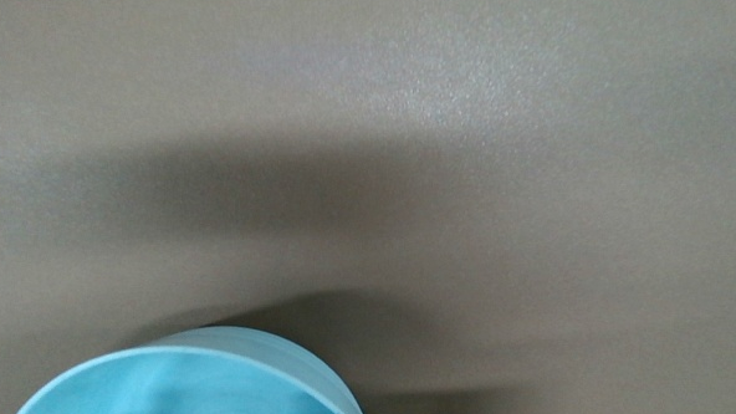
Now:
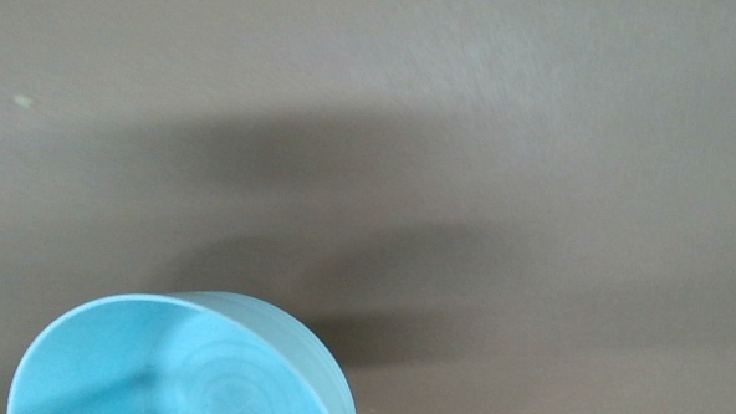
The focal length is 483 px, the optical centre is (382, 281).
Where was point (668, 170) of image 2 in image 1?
[660, 83]
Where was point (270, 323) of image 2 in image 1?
moved
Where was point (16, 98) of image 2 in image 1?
out of view
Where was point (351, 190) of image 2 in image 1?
[188, 148]
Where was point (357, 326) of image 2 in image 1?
hidden
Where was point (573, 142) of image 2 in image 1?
[512, 48]
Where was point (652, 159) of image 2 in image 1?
[634, 67]
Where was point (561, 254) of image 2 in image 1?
[513, 222]
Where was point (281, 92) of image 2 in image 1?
[62, 2]
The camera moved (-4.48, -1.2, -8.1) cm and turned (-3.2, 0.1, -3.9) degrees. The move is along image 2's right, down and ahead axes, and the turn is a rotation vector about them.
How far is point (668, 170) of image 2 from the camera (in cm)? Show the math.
Same point in image 1: (660, 83)
Lens distortion: small
Without the rotation = (660, 83) rotated by (3.2, -0.1, 3.9) degrees = (680, 71)
Parallax in y = 71 - 170 = -99 px
Pixels from centre = 71 - 281 = -210 px
Depth = (focal length * move down - pixels from centre * move ahead) / parallax = (483 * (-1.2) - (-210) * (-8.1)) / (-99) = (-579.6 - 1701) / (-99) = -2280.6 / (-99) = 23.0 cm
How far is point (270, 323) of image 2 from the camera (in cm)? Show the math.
Same point in image 1: it moved, so can't triangulate
Depth ≈ 14.9 cm
